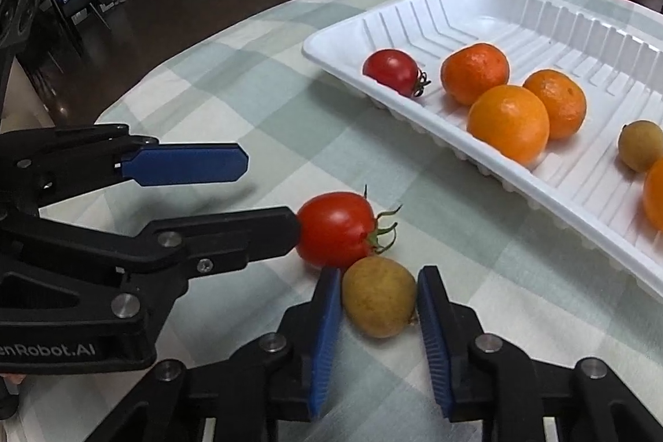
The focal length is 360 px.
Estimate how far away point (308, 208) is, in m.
0.132
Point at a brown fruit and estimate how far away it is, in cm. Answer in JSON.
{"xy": [379, 294], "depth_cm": 11.0}
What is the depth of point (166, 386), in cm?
5.8
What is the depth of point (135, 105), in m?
0.261
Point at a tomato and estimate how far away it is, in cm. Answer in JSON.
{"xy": [337, 228], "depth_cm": 12.6}
